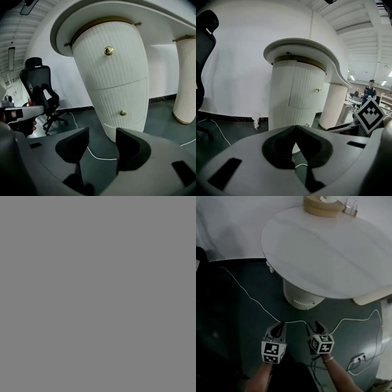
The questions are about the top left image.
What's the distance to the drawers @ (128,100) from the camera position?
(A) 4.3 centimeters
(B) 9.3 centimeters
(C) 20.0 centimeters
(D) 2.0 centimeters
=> C
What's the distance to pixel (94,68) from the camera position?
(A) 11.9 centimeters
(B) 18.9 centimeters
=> B
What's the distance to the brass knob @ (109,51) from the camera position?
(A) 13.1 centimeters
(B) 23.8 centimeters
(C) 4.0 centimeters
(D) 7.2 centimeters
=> A
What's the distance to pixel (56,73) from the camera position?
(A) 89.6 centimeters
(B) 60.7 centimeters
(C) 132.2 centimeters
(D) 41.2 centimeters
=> A
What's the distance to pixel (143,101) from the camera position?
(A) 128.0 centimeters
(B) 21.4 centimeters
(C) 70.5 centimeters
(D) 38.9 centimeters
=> B
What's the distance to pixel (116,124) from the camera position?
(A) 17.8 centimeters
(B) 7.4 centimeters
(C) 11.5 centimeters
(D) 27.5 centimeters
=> D
